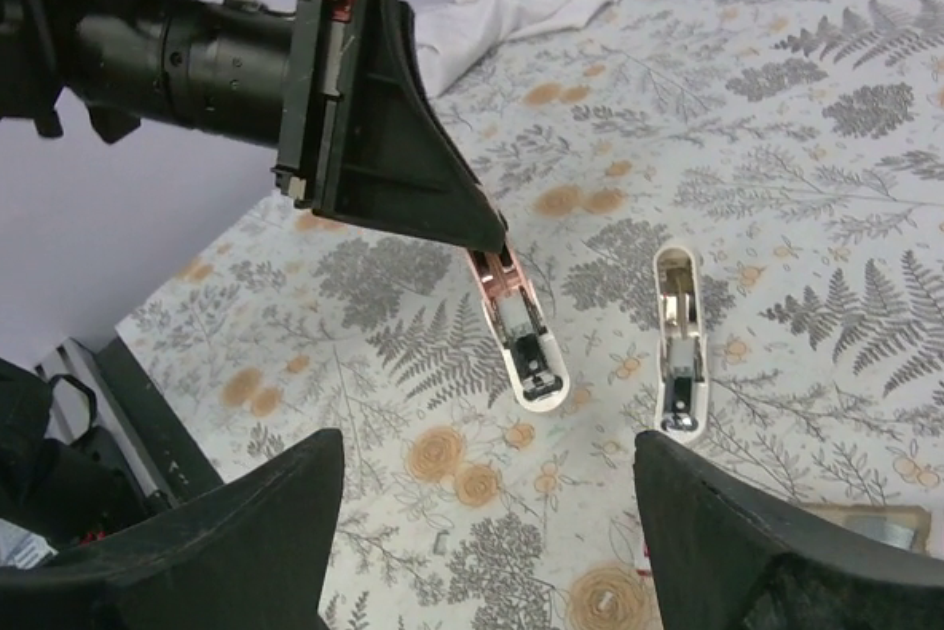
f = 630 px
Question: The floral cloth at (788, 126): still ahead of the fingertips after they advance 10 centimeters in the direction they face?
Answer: Yes

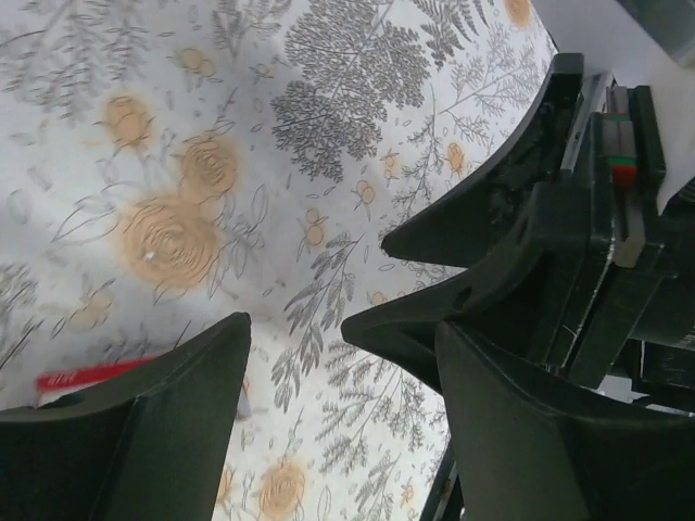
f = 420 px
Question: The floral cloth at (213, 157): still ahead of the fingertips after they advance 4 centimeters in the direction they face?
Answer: Yes

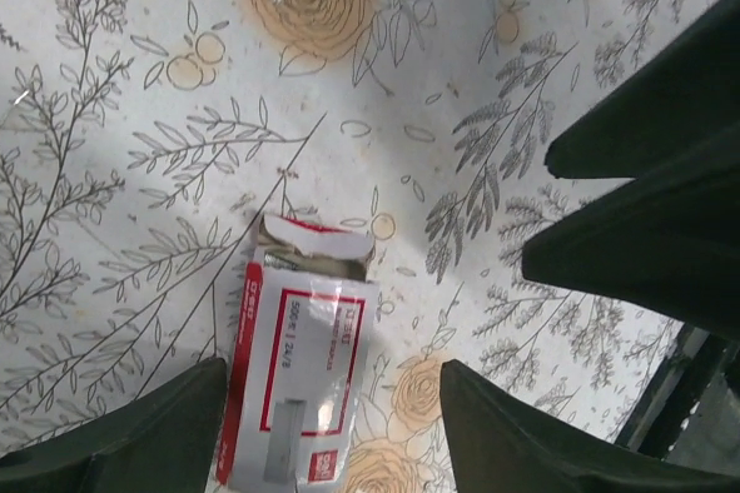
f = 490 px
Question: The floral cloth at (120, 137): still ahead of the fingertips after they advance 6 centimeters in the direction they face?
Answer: No

